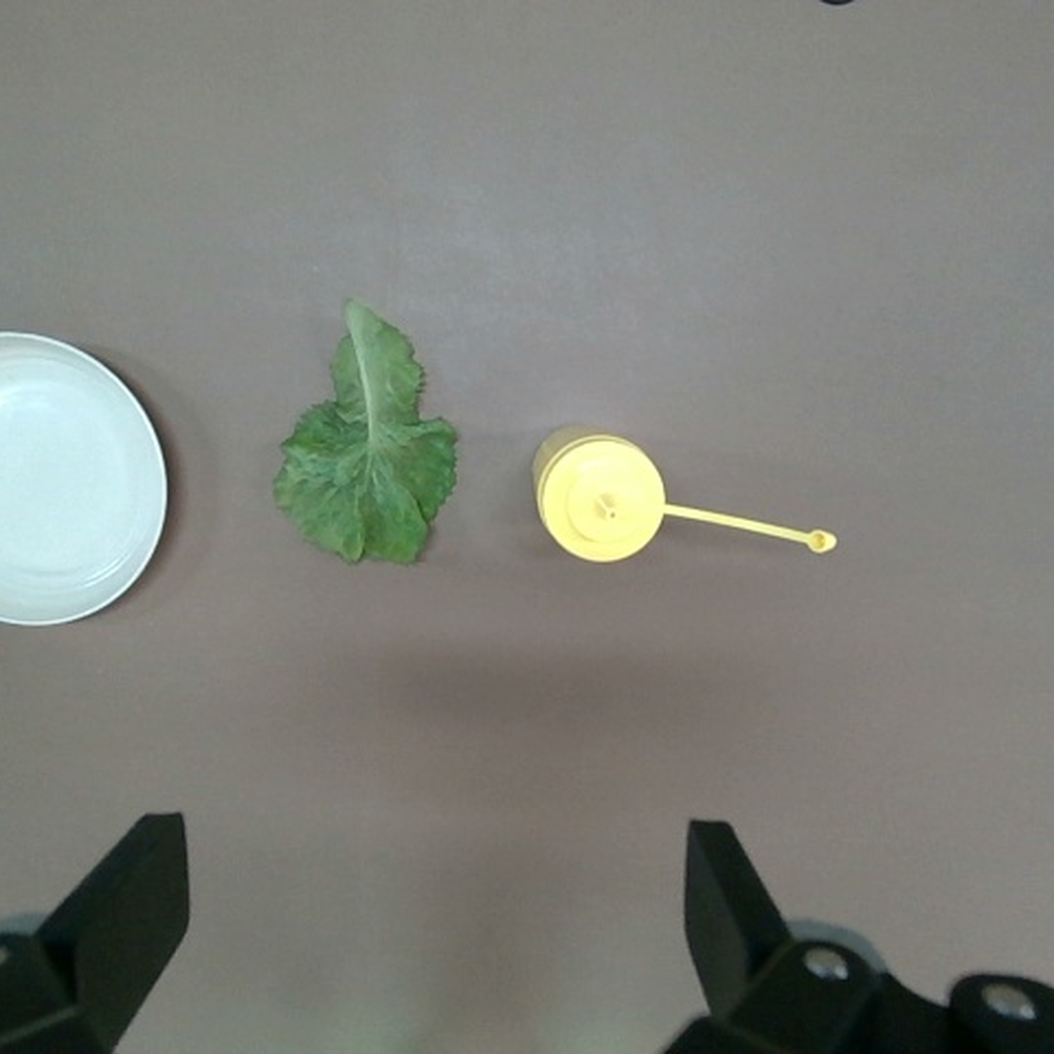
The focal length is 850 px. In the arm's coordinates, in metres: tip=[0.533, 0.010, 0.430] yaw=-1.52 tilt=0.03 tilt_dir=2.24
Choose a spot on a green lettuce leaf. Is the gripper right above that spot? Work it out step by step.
Green lettuce leaf: at (367, 477)
Going straight down, the gripper lands at: (497, 531)
Offset right in the picture ≈ -0.086 m
Offset up in the picture ≈ 0.040 m
Picture right, in the arm's axes = (cos(yaw), sin(yaw)) = (cos(-1.52), sin(-1.52)) = (0.051, -0.999)
Picture up, in the arm's axes = (-sin(yaw), cos(yaw)) = (0.999, 0.051)
Move = offset right · picture right + offset up · picture up = -0.086 · (0.051, -0.999) + 0.040 · (0.999, 0.051) = (0.036, 0.088) m
New position = tip + move = (0.533, 0.010) + (0.036, 0.088) = (0.569, 0.098) m
Length of the move = √(0.036² + 0.088²) = 0.095 m
Lined up (within 0.02 m)? 0.095 ≥ 0.02, so no
